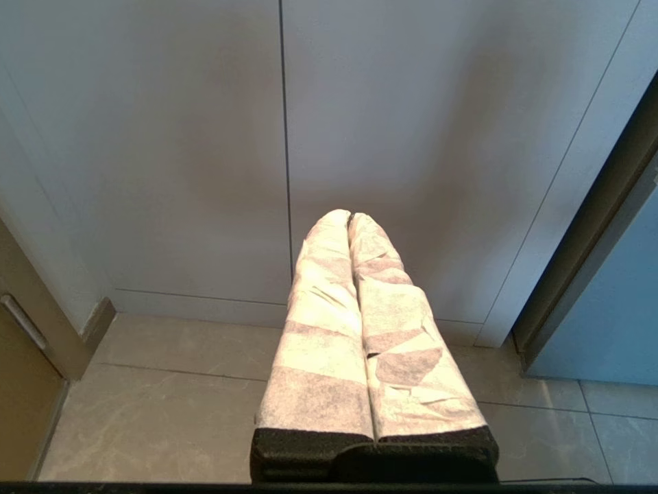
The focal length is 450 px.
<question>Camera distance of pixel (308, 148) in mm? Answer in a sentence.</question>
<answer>From the viewpoint of this photo, pixel (308, 148) is 760 millimetres away.</answer>
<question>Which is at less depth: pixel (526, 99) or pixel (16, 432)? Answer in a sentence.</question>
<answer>Comparing pixel (526, 99) and pixel (16, 432), the smaller distance from the camera belongs to pixel (526, 99).</answer>
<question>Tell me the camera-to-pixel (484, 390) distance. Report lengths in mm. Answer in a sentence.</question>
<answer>From the lens, pixel (484, 390) is about 1064 millimetres away.</answer>
